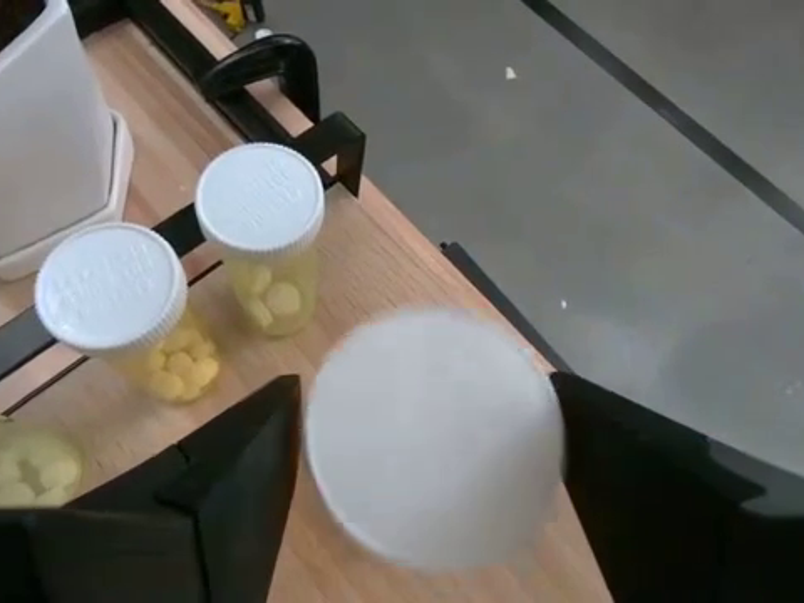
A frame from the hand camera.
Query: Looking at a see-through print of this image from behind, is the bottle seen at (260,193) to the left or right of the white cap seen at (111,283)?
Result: left
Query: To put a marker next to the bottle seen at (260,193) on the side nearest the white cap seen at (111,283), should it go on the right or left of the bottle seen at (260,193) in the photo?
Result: left
